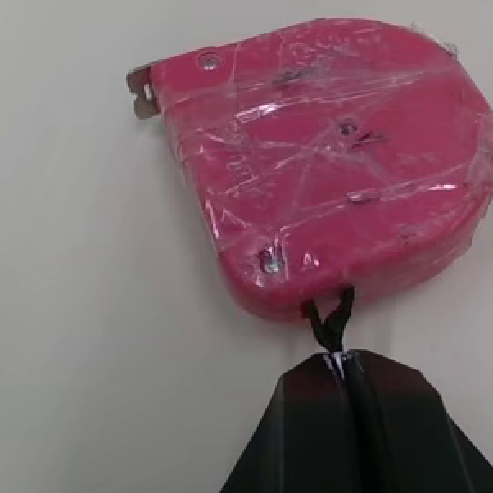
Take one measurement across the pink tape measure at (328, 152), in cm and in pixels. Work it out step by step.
Actual size ≈ 5.5 cm
Edges: (204, 214), (473, 81)
Size in pixels = √((473 - 204)² + (214 - 81)²) = 300 px
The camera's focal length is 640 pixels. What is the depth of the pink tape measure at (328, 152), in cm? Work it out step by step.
Depth = focal length × actual size / size in pixels = 640 × 5.5 / 300 = 11.7 cm
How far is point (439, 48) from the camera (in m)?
0.120
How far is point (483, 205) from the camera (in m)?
0.107
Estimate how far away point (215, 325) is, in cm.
12.0
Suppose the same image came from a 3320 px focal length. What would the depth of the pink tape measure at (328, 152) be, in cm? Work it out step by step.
Depth = focal length × actual size / size in pixels = 3320 × 5.5 / 300 = 60.9 cm
